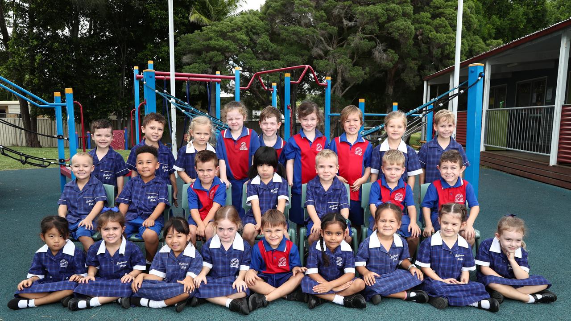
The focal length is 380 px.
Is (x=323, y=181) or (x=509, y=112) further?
(x=509, y=112)

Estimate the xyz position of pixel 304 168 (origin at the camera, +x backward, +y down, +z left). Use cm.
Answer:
(-323, 7, -16)

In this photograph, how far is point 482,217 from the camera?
450cm

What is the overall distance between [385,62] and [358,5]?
2.53 meters

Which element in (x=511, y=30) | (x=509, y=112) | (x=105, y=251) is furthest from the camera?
(x=511, y=30)

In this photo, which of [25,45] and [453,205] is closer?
[453,205]

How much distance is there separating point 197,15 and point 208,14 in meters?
1.38

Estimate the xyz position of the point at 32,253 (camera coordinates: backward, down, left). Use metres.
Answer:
(-3.30, 0.81, 2.22)

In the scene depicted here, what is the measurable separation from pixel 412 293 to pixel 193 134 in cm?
218

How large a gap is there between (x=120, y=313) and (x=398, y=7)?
14.7 metres

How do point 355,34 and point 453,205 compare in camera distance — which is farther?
point 355,34

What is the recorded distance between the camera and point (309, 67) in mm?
7215

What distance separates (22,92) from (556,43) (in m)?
20.3

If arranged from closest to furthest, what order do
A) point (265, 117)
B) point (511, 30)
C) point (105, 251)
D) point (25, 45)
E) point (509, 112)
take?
point (105, 251)
point (265, 117)
point (509, 112)
point (25, 45)
point (511, 30)

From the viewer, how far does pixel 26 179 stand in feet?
24.7

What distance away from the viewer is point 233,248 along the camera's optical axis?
8.29ft

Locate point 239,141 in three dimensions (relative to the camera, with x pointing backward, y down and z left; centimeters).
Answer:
(-335, -17, 41)

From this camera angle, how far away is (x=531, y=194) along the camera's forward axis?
5785 millimetres

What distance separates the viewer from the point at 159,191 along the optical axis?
3.02 m

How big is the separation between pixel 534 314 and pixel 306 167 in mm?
1846

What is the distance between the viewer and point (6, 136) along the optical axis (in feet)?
56.0

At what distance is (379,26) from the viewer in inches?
588

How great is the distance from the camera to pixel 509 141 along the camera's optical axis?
9.09 m
